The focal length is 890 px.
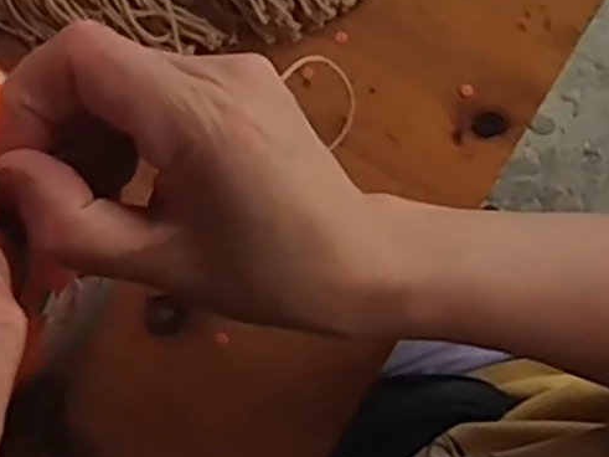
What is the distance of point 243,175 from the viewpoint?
0.23 m

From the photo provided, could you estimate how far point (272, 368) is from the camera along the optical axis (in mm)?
366

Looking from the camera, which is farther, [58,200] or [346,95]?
[346,95]

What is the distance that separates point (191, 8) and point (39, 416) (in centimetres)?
18.3

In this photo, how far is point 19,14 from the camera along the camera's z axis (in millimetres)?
383

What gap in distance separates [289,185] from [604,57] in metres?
0.97

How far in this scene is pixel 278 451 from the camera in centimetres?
36.5

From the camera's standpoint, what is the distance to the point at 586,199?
3.524 ft

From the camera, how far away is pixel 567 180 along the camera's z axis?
1079 millimetres

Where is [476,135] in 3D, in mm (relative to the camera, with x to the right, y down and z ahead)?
(74, -40, 380)

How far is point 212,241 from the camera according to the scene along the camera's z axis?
0.782ft

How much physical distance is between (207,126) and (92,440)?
18.9 centimetres

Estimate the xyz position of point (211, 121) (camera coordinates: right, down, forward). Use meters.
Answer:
(-0.023, -0.027, 0.224)

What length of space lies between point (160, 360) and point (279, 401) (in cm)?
5.1

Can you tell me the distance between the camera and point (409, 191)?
379 millimetres

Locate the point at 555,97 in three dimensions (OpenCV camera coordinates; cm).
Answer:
(31.5, -16.5, 110.8)

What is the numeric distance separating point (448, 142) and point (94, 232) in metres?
0.19

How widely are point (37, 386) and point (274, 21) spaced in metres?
0.18

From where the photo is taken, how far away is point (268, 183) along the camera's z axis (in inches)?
9.26

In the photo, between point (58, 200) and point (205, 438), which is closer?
point (58, 200)
